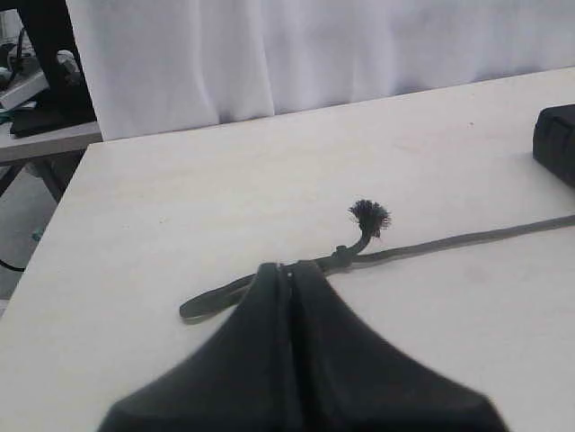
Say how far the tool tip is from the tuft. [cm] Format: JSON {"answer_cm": 32.4}
